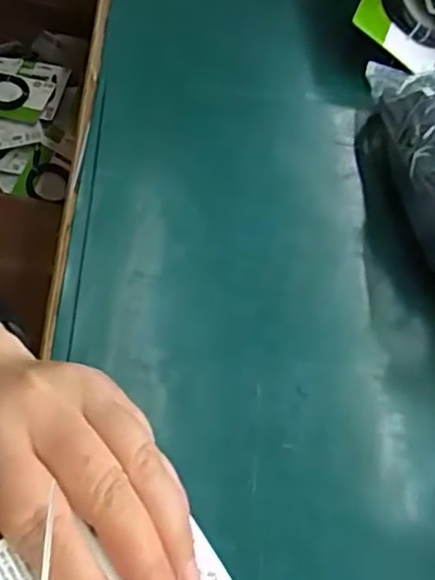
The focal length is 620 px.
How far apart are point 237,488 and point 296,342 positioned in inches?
3.95

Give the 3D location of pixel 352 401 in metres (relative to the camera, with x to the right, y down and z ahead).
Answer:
(0.076, 0.065, 0.395)

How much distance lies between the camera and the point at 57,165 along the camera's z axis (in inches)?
39.28

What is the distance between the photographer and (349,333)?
42.0 centimetres

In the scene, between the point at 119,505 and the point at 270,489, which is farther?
the point at 270,489

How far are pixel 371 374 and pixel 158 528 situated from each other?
8.95 inches

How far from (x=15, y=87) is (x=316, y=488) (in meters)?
0.880

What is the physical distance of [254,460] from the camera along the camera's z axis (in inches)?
14.30

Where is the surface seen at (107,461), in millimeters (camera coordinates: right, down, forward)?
(-39, 58, 211)

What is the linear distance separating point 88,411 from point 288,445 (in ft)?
0.591

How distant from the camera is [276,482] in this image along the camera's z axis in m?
0.361

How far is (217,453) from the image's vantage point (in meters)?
0.359

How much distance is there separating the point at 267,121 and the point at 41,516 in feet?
1.298

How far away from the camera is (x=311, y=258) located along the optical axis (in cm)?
44.2

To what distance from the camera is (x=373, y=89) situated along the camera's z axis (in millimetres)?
532

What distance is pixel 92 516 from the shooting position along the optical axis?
20.4 cm

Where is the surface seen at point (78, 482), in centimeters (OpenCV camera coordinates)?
(-4.7, 6.3, 20.4)

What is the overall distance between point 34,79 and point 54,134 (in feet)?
0.352

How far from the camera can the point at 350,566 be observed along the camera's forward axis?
1.144 feet
